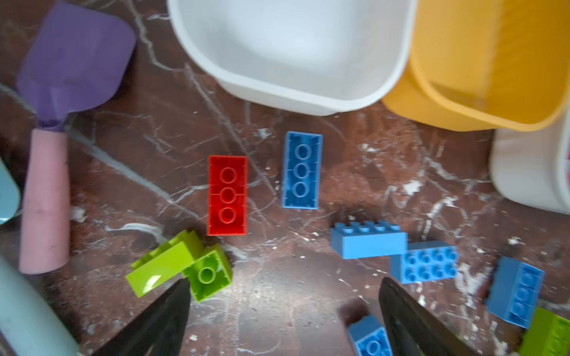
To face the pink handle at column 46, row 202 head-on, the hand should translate 17 cm left and 1 cm up.
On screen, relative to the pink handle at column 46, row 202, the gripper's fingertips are lower.
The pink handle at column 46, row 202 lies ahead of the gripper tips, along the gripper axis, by 6 cm.
